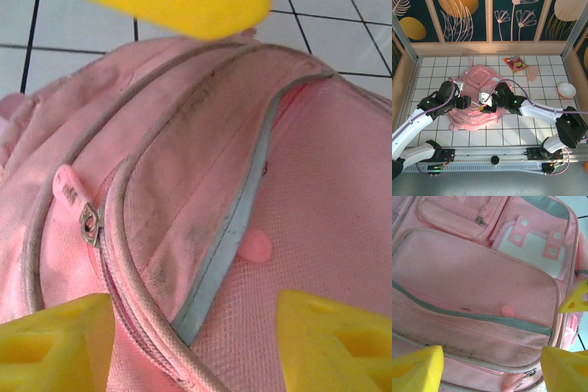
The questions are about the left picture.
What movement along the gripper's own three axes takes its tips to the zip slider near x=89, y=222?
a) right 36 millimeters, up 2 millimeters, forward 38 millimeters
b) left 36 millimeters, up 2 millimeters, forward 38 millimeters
b
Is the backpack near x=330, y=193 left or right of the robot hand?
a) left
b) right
b
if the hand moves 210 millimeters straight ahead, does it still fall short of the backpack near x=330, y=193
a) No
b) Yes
a
